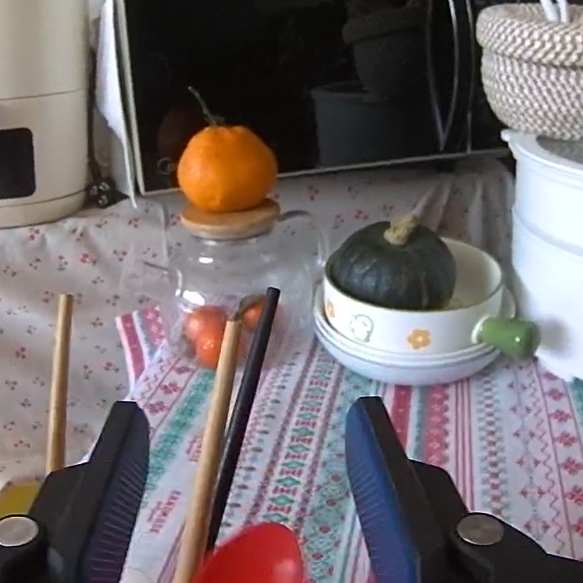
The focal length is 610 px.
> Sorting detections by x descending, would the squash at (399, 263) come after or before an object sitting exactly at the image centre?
before
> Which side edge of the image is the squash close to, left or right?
right
